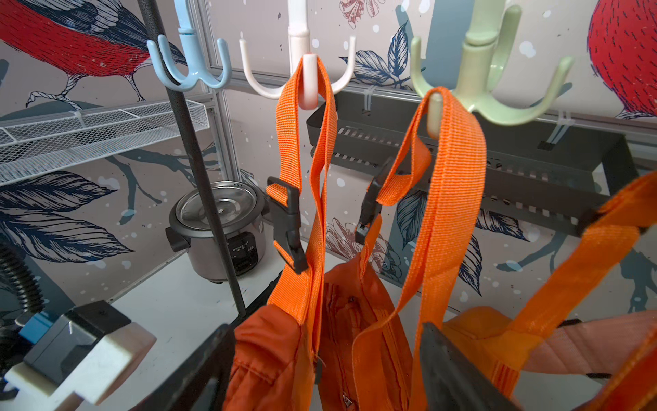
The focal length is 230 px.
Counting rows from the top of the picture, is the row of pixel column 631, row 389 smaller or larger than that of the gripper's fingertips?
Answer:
larger
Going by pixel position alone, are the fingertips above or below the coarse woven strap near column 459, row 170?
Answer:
below
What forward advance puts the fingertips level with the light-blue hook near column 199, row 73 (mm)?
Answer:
187 mm
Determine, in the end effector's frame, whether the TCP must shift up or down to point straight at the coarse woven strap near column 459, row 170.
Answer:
up
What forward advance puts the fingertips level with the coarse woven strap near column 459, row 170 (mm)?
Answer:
56 mm
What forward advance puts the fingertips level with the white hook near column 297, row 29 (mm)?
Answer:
120 mm
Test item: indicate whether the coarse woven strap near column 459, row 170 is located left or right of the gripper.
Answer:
right
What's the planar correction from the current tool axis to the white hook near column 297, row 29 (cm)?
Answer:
2.0 cm left; 11.5 cm up
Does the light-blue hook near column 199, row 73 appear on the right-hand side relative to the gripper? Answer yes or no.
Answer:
no
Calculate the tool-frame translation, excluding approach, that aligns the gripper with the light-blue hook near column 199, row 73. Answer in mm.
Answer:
125 mm left; 93 mm up
